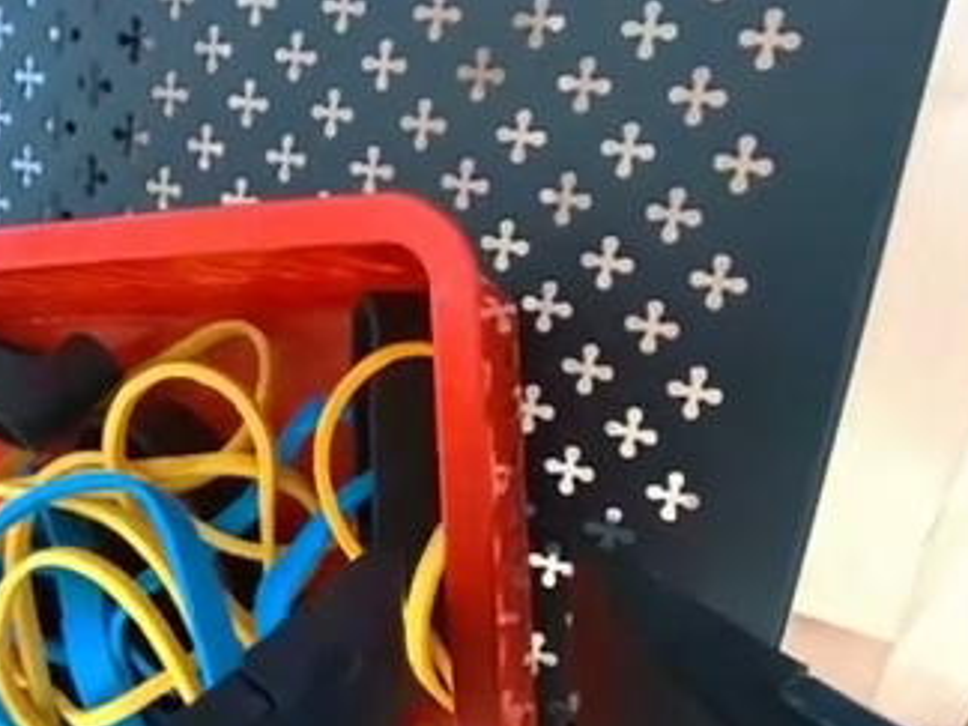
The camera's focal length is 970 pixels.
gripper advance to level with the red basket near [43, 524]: 3.2 centimeters
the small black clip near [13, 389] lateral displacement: left 7.3 centimeters
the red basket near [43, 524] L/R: left
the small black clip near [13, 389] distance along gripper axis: 5.4 centimeters
